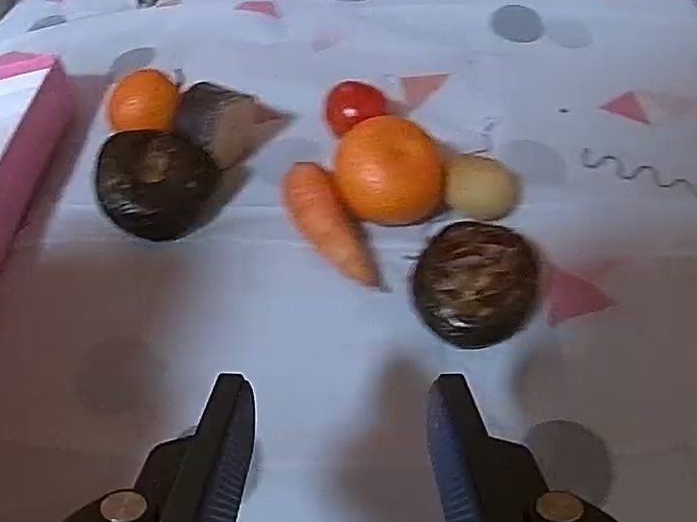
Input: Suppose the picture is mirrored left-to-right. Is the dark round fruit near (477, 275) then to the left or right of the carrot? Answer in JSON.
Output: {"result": "left"}
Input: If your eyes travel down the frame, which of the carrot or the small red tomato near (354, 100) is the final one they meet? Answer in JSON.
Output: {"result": "the carrot"}
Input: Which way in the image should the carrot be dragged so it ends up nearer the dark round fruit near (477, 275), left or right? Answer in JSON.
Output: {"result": "right"}
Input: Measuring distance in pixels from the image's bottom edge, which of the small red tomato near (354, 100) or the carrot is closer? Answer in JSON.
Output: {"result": "the carrot"}
